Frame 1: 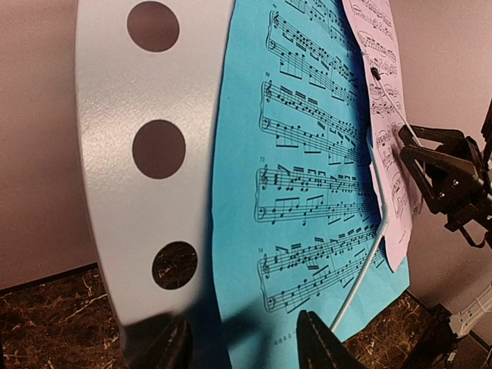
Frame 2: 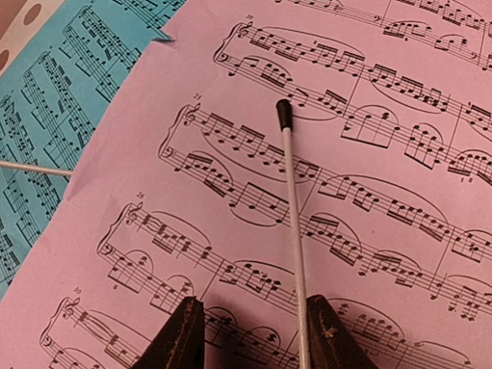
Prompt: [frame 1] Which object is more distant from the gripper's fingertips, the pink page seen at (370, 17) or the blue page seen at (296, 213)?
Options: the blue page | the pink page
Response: the pink page

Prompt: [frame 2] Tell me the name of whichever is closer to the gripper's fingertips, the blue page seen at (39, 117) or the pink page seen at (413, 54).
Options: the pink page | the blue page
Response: the pink page

